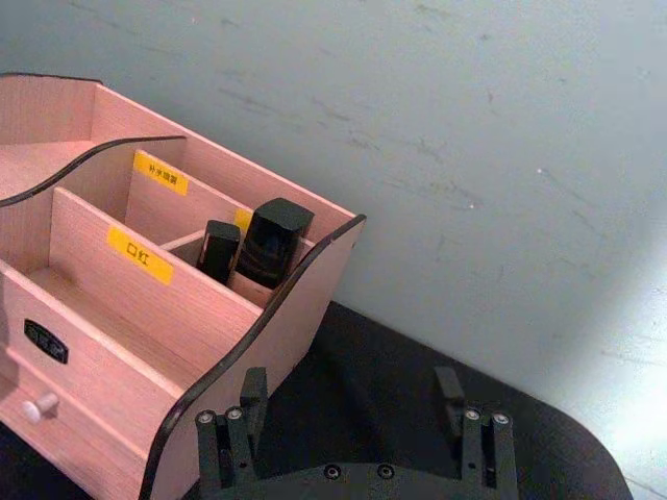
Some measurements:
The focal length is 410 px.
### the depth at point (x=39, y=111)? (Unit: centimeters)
33.1

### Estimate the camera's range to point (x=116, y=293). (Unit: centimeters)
25.5

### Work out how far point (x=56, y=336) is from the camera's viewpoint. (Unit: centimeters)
19.4

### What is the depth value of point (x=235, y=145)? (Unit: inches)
16.7

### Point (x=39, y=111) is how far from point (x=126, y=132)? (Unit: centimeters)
6.5

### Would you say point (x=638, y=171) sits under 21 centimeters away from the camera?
nope

